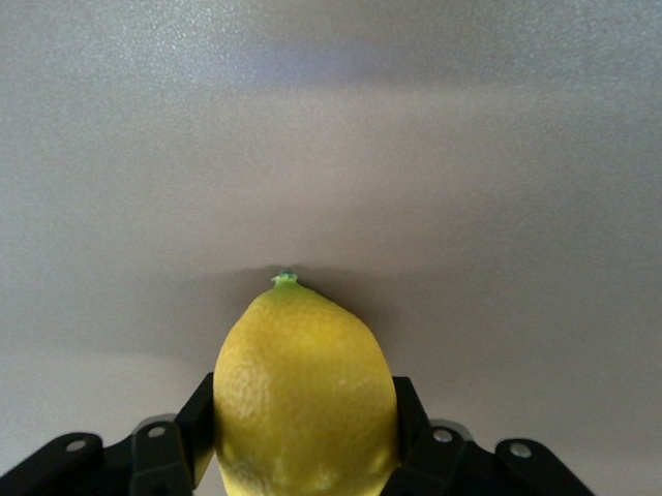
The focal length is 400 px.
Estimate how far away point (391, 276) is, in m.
0.155
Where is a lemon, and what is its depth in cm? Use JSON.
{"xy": [306, 410], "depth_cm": 11.0}
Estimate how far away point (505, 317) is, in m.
0.161
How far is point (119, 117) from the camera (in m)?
0.131
